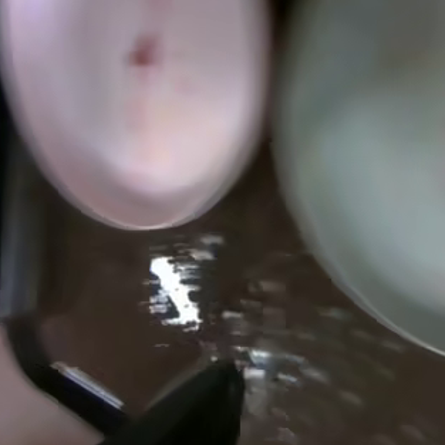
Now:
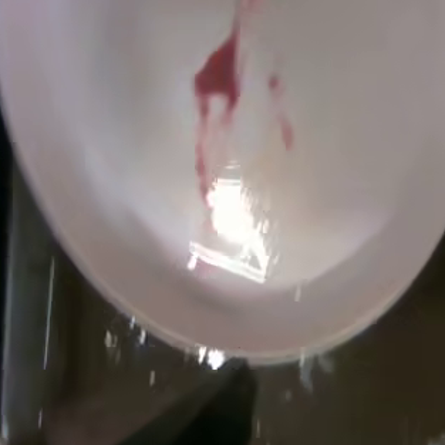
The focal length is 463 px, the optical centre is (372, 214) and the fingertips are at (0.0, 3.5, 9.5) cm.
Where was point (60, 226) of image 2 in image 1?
[48, 156]
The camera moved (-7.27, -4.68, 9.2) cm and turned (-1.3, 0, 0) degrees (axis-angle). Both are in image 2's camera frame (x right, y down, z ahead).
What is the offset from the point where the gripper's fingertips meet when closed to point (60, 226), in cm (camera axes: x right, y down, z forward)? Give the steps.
Match in image 1: (48, 156)
Lens distortion: small
Corrected for the turn = (48, 156) rotated by (1.3, 0, 0) degrees = (47, 145)
Shift in y = 145 - 226 = -81 px
Pixels from centre = 145 - 214 = -69 px
Depth = (focal length * move down - pixels from centre * move ahead) / shift = (463 * (-4.68) - (-69) * 9.2) / (-81) = (-2166.84 - (-634.8)) / (-81) = -1532.04 / (-81) = 18.9 cm
Right of the camera ≈ -12.9 cm
Down from the camera ≈ 0.5 cm
From the fingertips = (right, down, depth) - fingertips = (-12.9, 0.5, 18.9) - (0.0, 3.5, 9.5) = (-12.9, -3.0, 9.4) cm
Between the fingers? no
